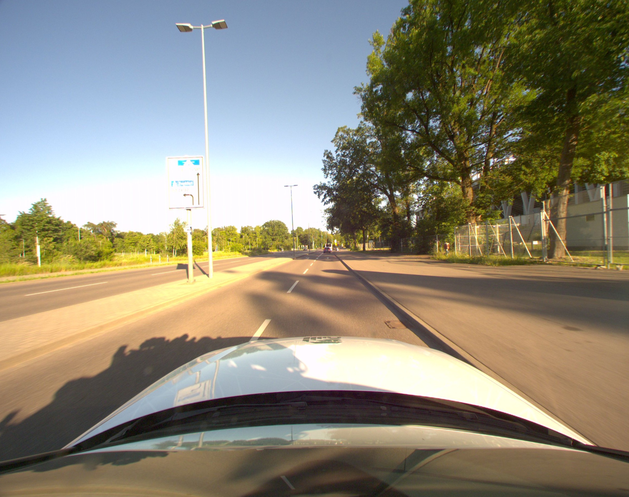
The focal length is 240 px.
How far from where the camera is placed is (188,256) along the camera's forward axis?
127 feet

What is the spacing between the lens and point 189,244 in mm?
39532

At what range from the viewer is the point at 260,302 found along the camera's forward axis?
6.71 metres

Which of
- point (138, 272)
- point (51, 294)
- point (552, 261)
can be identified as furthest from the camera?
point (138, 272)

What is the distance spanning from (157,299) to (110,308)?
1.12 metres

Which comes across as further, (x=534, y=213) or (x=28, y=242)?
(x=28, y=242)

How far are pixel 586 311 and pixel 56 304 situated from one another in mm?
12899

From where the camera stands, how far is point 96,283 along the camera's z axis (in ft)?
36.7

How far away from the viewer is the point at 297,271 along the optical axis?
50.3 feet

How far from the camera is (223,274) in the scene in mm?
12512

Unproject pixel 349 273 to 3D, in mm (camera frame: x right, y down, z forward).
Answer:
(1811, 1516, 13916)

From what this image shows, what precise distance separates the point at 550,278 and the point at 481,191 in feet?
57.1

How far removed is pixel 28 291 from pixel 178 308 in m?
8.23

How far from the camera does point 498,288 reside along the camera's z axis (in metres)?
6.72

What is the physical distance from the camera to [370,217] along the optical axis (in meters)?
41.1

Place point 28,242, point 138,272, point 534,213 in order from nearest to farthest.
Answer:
1. point 534,213
2. point 138,272
3. point 28,242

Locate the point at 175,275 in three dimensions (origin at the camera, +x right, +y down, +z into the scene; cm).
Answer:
(-848, 166, 1387)

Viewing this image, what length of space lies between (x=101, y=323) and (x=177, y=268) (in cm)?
1613

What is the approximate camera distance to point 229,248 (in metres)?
60.9

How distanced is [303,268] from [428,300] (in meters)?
12.3

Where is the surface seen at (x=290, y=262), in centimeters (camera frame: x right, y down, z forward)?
(-306, 158, 2504)

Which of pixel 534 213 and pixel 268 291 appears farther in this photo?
pixel 534 213

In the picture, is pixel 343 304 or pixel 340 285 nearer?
pixel 343 304
